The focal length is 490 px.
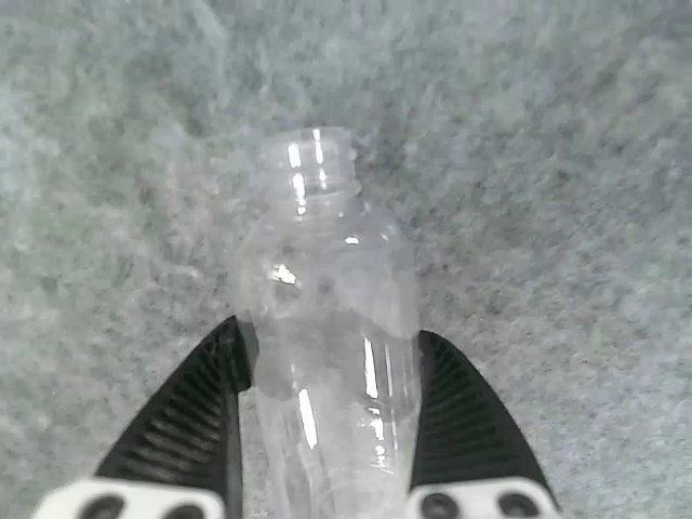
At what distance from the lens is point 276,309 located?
12.6 cm

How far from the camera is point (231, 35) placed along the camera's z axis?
0.110 m

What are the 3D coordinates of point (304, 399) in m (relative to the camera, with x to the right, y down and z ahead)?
(-0.014, 0.038, 0.133)

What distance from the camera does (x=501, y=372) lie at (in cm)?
14.8

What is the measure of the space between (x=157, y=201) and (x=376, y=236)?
0.056 metres

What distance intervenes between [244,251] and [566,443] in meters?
0.120

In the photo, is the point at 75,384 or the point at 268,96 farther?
the point at 75,384

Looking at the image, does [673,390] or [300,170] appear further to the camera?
[673,390]

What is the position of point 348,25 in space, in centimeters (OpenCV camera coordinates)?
(-0.2, -5.3, 11.0)

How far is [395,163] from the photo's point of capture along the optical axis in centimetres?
12.2

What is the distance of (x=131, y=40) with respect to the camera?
0.110 meters

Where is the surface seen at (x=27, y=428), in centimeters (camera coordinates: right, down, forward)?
(-10.2, 5.2, 15.1)

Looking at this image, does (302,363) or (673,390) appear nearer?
(302,363)

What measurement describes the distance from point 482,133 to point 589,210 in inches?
1.43

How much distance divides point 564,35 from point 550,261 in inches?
2.23

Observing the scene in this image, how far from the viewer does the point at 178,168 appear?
121mm

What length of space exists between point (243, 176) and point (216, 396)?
0.054 meters

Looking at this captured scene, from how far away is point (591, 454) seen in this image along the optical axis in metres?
0.163

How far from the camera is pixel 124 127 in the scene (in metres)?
0.117

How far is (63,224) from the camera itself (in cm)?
12.6

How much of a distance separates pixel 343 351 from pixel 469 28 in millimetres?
84
